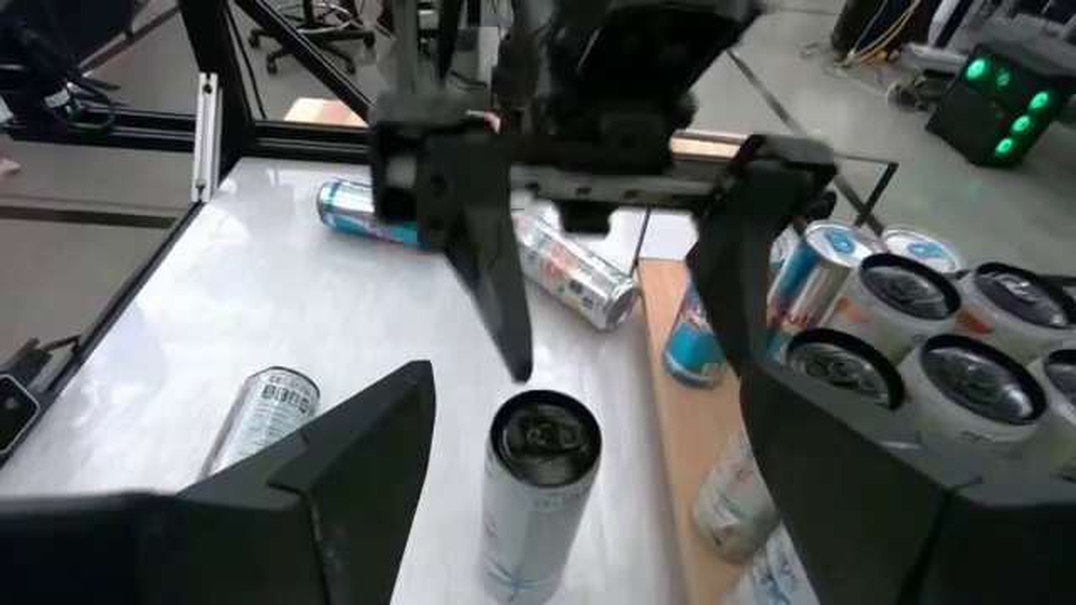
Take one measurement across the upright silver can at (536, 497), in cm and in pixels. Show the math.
True span: about 5.2 cm
Edge pixels: (482, 493), (586, 502)
Span in pixels = sqrt((586 - 482)^2 + (502 - 493)^2) = 104 px
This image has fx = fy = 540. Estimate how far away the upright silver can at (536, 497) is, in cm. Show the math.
Distance = focal length * true span / span in pixels = 540 * 5.2 / 104 = 27.0 cm
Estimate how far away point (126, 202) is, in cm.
196.7
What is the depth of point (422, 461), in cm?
9.7
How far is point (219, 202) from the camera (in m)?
0.633
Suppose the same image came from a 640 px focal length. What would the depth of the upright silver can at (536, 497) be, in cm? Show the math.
Distance = focal length * true span / span in pixels = 640 * 5.2 / 104 = 32.0 cm
